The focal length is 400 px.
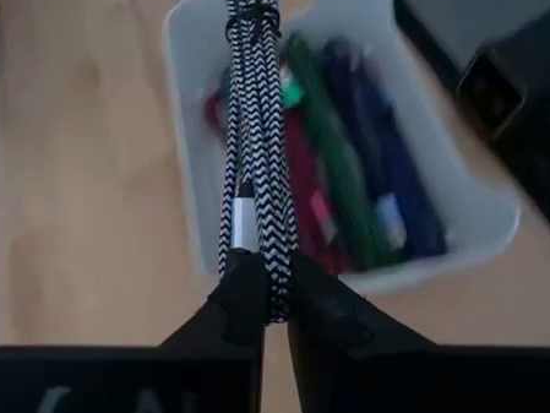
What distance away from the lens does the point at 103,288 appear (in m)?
0.270

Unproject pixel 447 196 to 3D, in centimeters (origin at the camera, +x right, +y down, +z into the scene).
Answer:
(11.1, -0.6, 26.7)

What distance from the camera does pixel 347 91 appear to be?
0.297 metres

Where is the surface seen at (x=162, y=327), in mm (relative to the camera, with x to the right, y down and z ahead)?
(-74, 80, 255)

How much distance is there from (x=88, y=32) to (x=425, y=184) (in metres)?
0.346

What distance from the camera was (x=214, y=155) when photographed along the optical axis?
0.976ft

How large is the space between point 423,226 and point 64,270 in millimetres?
248

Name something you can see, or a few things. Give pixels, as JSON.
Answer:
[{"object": "white tray", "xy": [485, 231]}]

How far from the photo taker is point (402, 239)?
0.248 meters

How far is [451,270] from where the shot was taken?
25.6 centimetres

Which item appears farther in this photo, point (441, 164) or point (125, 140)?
point (125, 140)

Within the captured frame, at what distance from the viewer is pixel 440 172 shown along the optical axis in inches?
10.69

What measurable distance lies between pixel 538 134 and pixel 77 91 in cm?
37.1

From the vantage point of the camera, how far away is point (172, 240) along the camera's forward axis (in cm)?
28.0

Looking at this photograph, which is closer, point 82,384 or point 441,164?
point 82,384

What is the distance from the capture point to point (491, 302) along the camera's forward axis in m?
0.247

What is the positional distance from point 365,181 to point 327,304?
0.201 meters

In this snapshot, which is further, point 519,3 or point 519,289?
point 519,3
